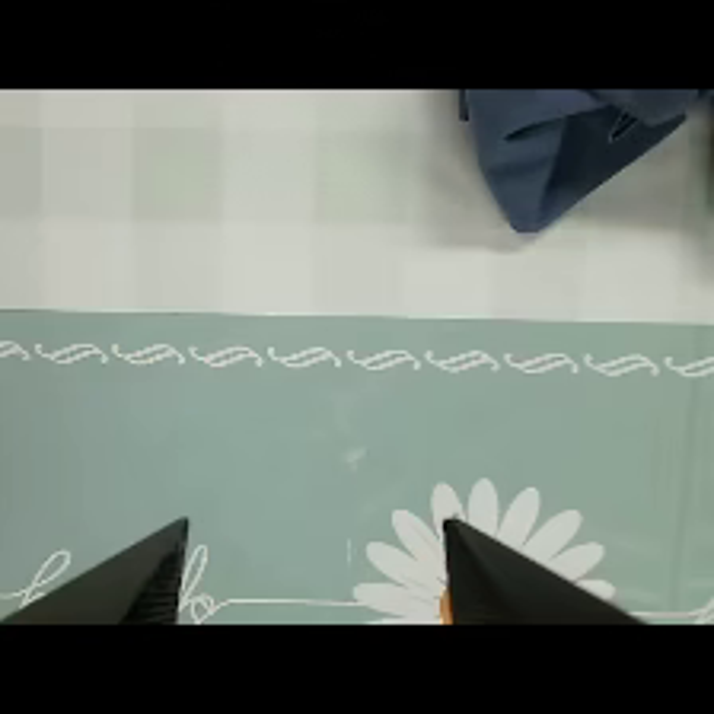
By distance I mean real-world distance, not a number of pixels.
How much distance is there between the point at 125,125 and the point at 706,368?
283 millimetres

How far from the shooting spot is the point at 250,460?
340 mm

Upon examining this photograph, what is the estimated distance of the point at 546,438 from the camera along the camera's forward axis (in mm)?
336

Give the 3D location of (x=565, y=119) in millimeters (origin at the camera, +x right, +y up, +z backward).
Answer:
(108, 118, -309)

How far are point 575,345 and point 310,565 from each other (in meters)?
0.159

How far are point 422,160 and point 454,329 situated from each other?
0.251ft

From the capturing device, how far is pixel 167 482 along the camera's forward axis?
342 mm

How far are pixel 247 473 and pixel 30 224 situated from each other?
0.490 feet

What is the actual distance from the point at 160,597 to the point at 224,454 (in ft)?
0.566

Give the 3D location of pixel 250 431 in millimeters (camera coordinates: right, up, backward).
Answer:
(-28, -15, -339)

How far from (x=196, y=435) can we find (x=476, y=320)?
0.139m

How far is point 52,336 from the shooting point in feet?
1.102

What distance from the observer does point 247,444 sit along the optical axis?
0.339m

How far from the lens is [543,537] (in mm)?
341

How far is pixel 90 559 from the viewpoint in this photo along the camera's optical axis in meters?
0.347

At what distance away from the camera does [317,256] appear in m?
0.330

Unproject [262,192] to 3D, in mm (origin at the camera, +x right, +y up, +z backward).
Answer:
(-21, 92, -327)

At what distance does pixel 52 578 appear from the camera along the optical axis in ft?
1.140
